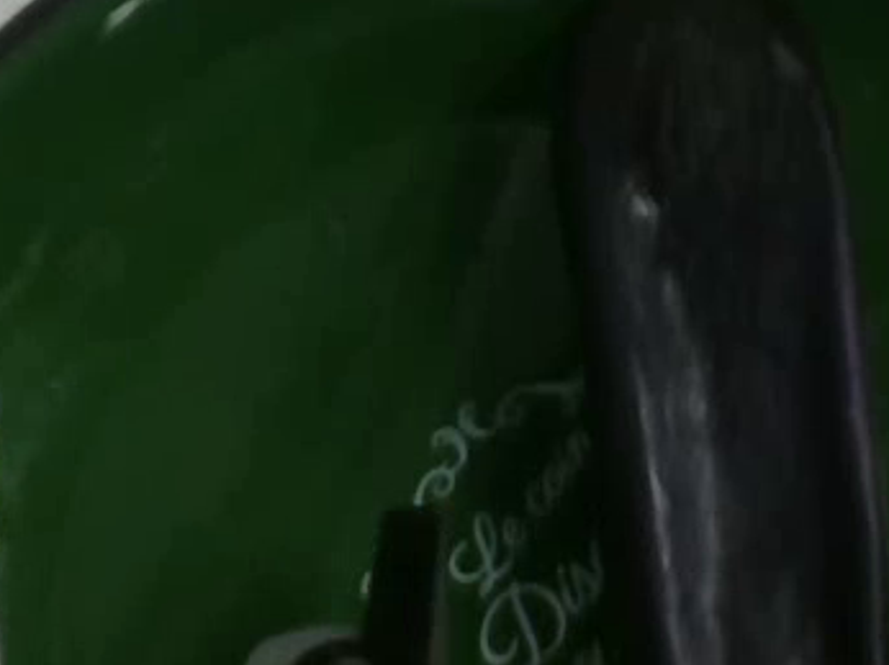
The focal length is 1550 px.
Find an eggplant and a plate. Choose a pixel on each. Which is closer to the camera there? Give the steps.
Eggplant: pixel (725, 417), depth ≈ 19.9 cm
Plate: pixel (50, 417), depth ≈ 22.8 cm
Depths: 19.9 < 22.8
Closer to the camera: eggplant
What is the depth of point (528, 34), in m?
0.24
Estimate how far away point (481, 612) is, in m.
0.22
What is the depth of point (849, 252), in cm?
20.6
